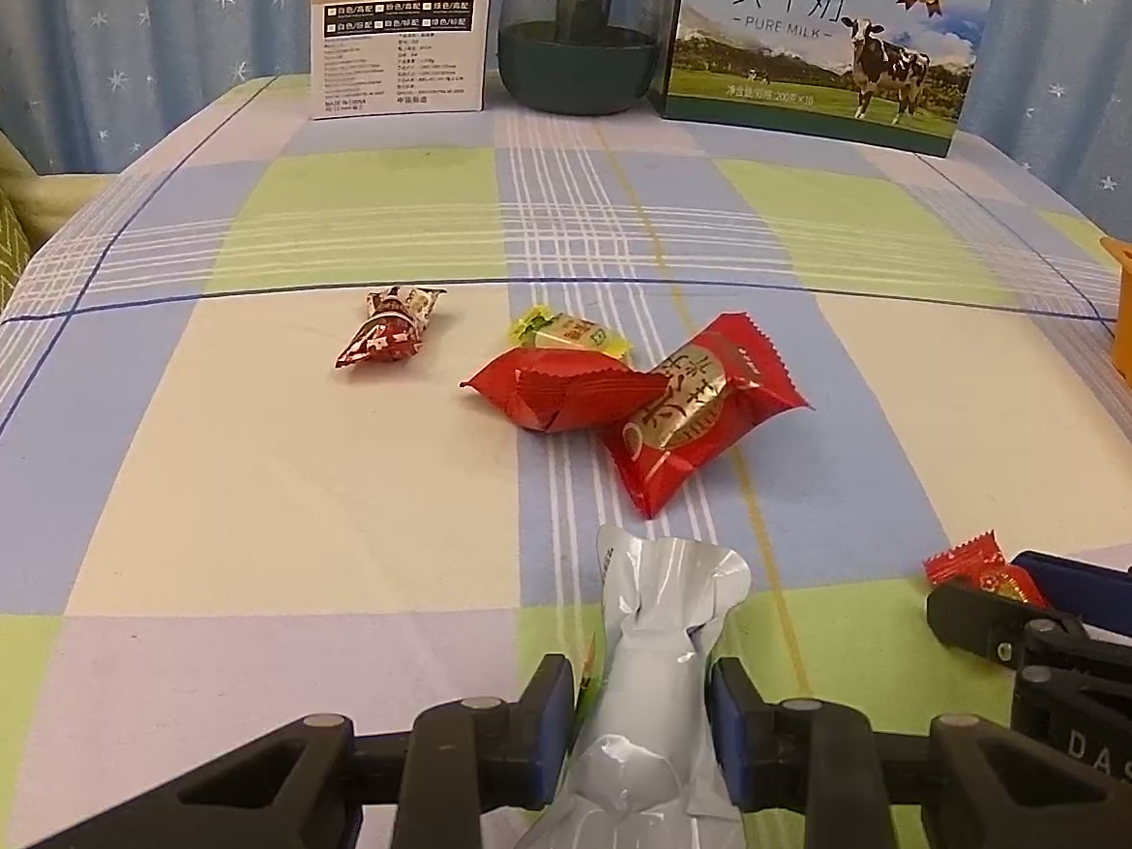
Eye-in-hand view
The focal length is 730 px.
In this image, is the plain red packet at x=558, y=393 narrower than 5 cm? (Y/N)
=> Y
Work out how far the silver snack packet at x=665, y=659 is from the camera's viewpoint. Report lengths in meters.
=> It's roughly 0.147 m from the lens.
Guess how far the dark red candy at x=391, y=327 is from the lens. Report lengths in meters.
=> Looks like 0.258 m.
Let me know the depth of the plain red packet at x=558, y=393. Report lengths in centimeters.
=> Approximately 21.7 cm.
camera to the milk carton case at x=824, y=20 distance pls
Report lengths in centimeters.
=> The depth is 47.6 cm.
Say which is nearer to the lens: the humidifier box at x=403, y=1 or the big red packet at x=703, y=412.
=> The big red packet, by the look of it.
